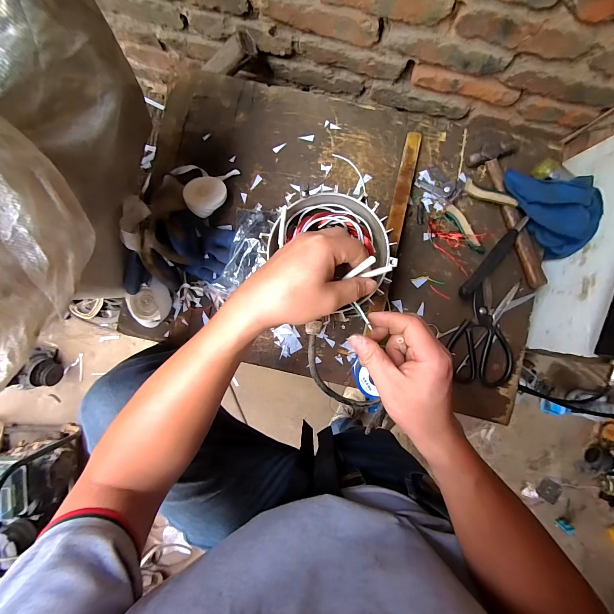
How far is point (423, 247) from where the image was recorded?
0.48 meters

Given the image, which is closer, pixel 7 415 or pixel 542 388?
pixel 542 388

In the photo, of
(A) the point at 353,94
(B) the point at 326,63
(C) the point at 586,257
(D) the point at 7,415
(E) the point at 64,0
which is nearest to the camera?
(E) the point at 64,0

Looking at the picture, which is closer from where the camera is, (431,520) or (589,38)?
(431,520)

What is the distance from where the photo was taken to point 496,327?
46.7 cm

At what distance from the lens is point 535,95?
1.813ft

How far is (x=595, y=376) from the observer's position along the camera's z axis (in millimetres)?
1050

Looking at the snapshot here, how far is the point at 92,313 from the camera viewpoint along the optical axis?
1.29 metres

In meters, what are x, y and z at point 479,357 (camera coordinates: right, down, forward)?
(0.279, 0.082, 0.471)

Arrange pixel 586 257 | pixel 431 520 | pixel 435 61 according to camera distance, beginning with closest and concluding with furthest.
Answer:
pixel 431 520, pixel 586 257, pixel 435 61

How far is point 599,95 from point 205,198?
0.71 metres

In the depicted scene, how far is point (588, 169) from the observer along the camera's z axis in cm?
46.7

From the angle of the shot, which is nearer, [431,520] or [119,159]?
[119,159]

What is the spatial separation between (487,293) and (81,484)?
556 mm

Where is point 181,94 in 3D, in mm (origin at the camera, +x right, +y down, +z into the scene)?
(-199, -337, 461)

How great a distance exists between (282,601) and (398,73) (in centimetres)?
79.7

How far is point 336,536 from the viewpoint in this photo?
29.0 cm

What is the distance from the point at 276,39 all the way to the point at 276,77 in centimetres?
9.5

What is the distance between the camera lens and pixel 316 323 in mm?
318

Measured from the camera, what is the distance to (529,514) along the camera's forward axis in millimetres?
274

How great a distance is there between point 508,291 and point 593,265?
0.353 ft

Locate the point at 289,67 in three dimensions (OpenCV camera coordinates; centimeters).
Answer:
(-3.8, -51.2, 62.4)

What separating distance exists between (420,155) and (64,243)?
491 millimetres
